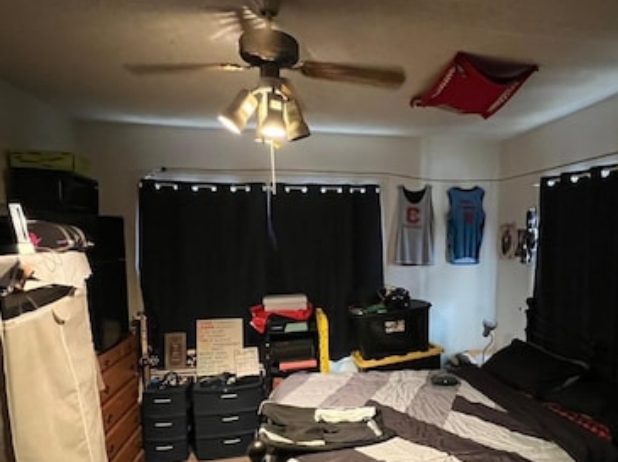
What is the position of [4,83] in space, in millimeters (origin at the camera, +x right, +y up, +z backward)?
(-1706, 808, -2981)

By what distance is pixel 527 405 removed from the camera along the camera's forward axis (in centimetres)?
221

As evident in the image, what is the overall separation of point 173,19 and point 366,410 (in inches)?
77.7

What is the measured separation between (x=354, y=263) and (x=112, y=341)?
193cm

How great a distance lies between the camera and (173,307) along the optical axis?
12.3ft

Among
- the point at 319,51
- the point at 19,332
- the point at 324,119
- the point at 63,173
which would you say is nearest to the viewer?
the point at 19,332

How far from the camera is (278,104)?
191 cm

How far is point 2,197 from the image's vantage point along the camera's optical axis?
9.43 ft

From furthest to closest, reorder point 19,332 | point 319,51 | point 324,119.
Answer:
1. point 324,119
2. point 319,51
3. point 19,332

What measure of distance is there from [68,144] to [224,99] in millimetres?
1378

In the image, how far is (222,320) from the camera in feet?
12.4

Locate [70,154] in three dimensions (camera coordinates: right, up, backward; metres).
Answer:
(-1.39, 0.42, -2.98)

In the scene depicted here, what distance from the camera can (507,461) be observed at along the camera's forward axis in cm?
164

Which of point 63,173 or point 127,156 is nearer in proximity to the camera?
point 63,173

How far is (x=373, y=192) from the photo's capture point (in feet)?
12.8

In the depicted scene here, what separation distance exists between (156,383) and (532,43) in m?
3.31

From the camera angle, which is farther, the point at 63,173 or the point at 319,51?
the point at 63,173

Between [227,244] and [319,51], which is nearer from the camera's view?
[319,51]

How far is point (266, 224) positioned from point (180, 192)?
701mm

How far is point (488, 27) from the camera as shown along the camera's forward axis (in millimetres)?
1900

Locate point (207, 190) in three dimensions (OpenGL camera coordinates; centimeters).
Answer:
(-78, 29, -379)

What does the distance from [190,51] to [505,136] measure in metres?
2.74

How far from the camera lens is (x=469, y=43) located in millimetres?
2057
